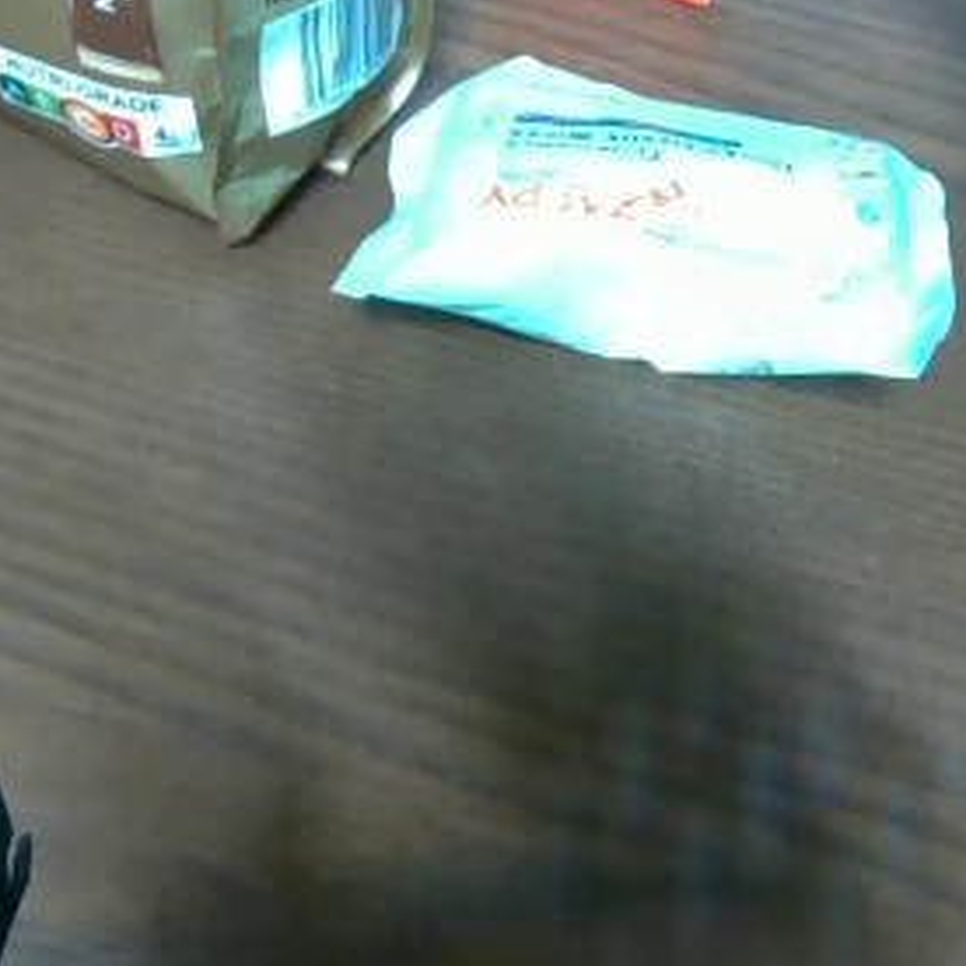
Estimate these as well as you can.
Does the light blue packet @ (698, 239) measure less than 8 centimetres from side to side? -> Yes.
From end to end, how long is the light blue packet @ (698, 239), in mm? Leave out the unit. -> 126
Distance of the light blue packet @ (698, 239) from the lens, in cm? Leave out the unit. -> 23.5
